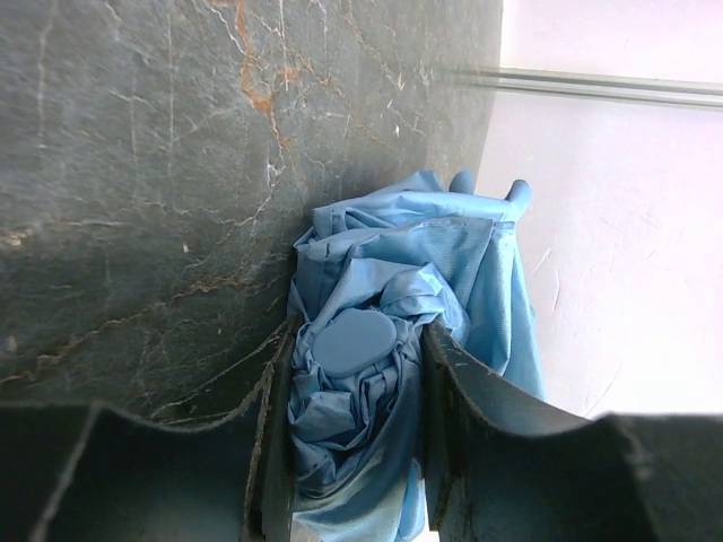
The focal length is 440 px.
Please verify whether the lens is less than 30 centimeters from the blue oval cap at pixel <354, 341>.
yes
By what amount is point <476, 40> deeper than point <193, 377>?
32 centimeters
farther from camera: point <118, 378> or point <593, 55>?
point <593, 55>
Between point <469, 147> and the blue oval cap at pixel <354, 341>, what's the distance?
49 centimeters
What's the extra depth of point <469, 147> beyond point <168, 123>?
46 centimeters
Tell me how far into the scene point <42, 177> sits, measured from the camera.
7 centimeters
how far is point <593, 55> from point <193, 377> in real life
79 centimeters
